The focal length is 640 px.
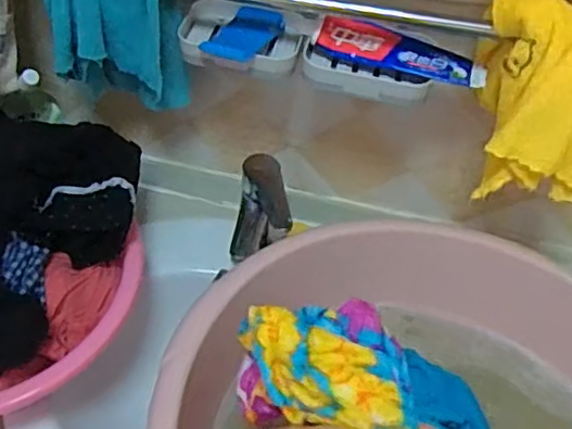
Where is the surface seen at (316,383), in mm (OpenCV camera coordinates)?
(15, 98, 397)

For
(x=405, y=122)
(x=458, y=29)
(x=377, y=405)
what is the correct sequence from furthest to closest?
1. (x=405, y=122)
2. (x=458, y=29)
3. (x=377, y=405)

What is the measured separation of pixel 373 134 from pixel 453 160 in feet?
0.325

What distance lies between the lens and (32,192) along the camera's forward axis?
654 millimetres

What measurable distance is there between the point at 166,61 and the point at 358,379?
420mm

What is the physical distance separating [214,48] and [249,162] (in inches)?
6.96

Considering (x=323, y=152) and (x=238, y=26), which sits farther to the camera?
(x=323, y=152)

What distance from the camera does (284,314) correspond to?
41.2 cm

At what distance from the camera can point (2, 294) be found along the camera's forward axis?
0.599 metres

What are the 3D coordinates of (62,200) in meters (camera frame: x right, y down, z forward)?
(-0.244, -0.016, 0.669)

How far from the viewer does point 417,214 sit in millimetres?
881

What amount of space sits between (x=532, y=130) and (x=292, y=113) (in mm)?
319

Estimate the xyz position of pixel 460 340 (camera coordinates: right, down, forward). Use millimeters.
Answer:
(176, 127, 724)

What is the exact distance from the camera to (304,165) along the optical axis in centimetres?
86.8

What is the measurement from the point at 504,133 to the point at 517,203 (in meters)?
0.245

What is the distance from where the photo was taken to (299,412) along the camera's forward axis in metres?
0.404

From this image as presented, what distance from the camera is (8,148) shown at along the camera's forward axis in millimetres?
643

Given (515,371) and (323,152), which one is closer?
(515,371)

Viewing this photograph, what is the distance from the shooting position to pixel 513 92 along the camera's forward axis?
58.5cm

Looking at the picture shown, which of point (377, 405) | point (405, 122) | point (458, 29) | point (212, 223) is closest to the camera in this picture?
point (377, 405)

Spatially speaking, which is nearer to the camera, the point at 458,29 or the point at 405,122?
the point at 458,29

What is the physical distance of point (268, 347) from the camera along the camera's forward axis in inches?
15.99

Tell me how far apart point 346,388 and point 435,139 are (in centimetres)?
49.2
